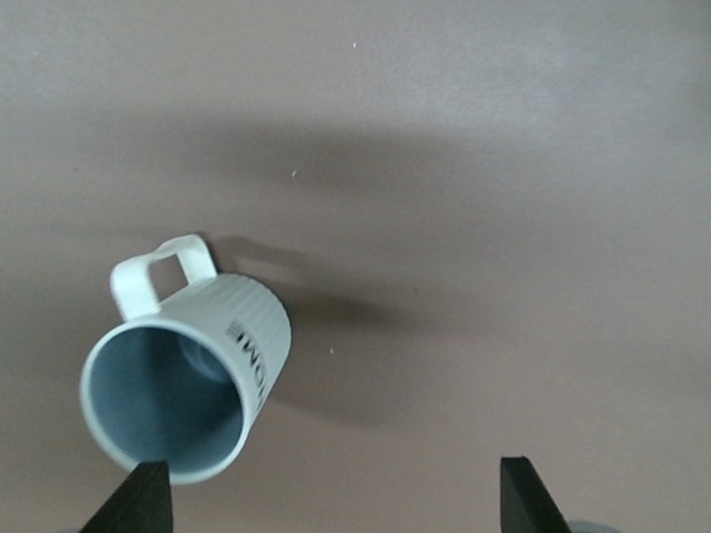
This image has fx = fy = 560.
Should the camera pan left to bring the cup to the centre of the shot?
Yes
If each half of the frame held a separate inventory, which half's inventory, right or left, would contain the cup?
Left
